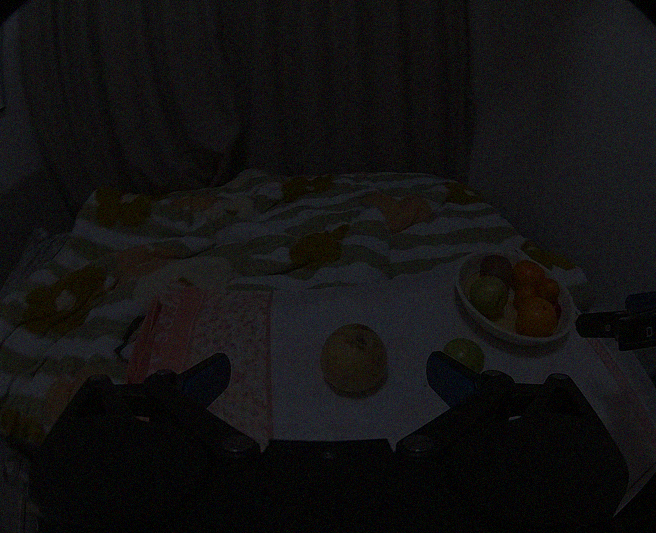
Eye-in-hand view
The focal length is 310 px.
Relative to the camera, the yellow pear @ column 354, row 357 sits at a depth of 289 mm.
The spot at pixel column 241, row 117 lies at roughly 1168 mm from the camera.
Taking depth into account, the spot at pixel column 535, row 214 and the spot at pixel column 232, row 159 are 1293 mm apart.
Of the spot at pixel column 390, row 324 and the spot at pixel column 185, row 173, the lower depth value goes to the spot at pixel column 390, row 324.
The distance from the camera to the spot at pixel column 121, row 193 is 926 mm.
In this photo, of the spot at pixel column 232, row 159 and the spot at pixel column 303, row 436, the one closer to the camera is the spot at pixel column 303, row 436.
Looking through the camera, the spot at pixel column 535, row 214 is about 955 mm away.
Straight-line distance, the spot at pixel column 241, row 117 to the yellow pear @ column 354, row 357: 1267 mm.
